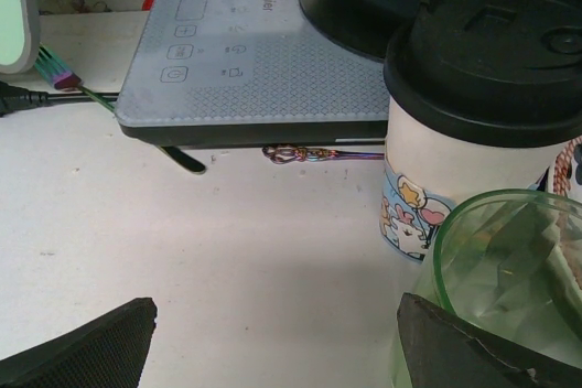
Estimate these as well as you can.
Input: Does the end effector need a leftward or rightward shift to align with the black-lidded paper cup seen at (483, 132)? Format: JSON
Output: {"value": "right"}
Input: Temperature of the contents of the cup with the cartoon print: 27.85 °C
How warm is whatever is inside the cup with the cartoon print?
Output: It's 27.85 °C
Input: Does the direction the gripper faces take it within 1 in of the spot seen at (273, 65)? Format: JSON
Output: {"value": true}
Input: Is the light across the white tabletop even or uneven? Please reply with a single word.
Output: Uneven
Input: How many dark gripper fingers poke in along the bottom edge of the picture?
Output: There are two gripper fingers.
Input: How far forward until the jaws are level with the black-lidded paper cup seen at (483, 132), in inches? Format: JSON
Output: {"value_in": 2.1}
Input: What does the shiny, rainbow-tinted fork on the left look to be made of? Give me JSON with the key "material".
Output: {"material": "metal"}
